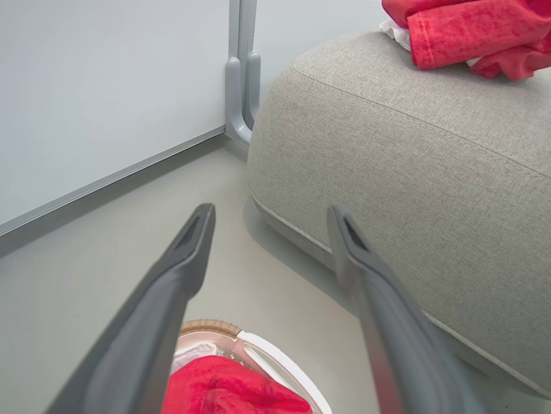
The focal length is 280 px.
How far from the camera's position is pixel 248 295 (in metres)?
0.46

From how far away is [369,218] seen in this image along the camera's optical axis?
336 mm

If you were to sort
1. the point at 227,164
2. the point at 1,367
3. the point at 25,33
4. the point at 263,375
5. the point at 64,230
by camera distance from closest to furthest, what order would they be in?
the point at 263,375
the point at 25,33
the point at 1,367
the point at 64,230
the point at 227,164

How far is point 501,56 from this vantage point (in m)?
0.28

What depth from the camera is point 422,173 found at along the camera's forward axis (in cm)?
28.5

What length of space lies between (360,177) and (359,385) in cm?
29.6

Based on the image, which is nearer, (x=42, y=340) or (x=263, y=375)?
(x=263, y=375)

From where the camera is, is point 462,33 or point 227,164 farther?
point 227,164

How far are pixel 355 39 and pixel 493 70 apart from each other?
173 mm

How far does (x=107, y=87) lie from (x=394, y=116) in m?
0.41

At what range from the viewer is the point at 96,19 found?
352mm

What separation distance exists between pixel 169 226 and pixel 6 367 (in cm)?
30.0

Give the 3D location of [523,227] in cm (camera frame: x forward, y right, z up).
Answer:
(25.6, 22.5, -1.9)

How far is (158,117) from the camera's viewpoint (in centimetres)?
51.5

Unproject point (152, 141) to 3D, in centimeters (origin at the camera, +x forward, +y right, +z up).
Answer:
(53.7, -24.0, 12.9)

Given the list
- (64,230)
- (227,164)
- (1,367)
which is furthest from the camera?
(227,164)

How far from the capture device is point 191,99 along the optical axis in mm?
554

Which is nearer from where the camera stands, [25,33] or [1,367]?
[25,33]

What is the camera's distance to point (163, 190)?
595mm

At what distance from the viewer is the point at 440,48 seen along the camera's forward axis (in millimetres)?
296

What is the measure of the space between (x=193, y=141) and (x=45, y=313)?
41.2 centimetres

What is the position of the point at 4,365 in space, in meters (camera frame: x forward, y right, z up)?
(0.337, -0.353, -0.209)

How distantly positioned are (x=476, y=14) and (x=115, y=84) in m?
0.48
